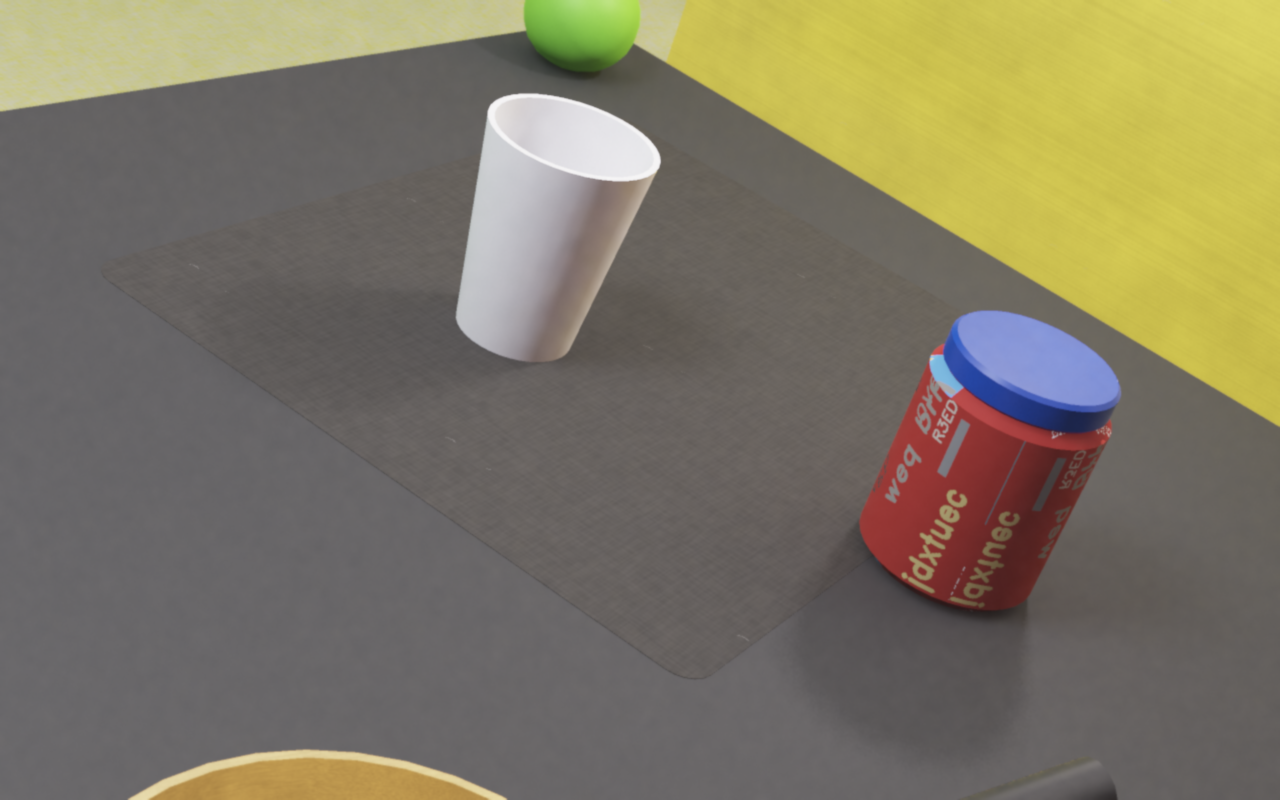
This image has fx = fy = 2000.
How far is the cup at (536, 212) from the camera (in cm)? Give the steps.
Real size ≈ 13.1 cm
Endpoints: (474, 341), (589, 106)
Size in pixels = sqrt((589 - 474)^2 + (341 - 106)^2) = 262 px
Depth = focal length * real size / size in pixels = 2000 * 13.1 / 262 = 100.0 cm
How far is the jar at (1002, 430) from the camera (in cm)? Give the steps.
Real size ≈ 13.8 cm
Endpoints: (920, 595), (1054, 328)
Size in pixels = sqrt((1054 - 920)^2 + (595 - 328)^2) = 299 px
Depth = focal length * real size / size in pixels = 2000 * 13.8 / 299 = 92.3 cm
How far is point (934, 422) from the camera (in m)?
0.889
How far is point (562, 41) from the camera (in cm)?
130.1
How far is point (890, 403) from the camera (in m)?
1.073
